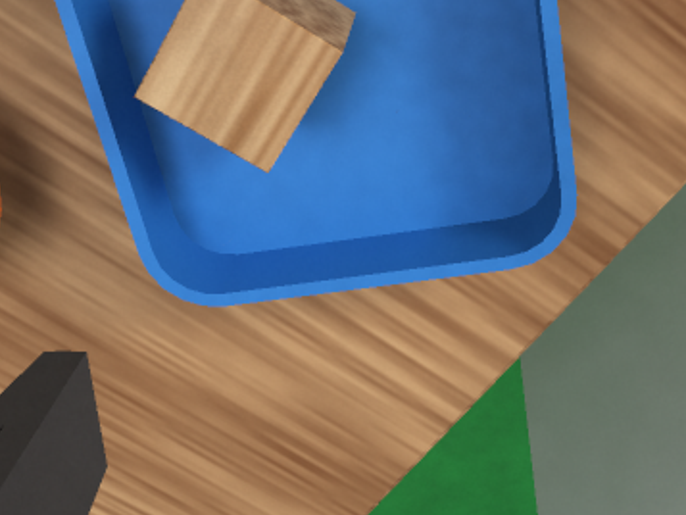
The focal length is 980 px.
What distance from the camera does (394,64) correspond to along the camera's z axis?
245mm

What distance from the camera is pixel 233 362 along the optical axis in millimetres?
298

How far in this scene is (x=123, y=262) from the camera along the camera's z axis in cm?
28.5

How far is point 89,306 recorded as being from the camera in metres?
0.293

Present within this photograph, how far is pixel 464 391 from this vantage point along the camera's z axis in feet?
0.968

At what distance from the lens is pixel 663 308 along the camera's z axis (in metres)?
0.780

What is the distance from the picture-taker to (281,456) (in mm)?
314

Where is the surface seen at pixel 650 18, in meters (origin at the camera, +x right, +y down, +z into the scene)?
(0.076, -0.059, 0.236)

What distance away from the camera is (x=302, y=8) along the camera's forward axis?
0.719 ft

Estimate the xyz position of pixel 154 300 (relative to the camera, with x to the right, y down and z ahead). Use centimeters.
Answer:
(-5.5, 1.2, 29.0)

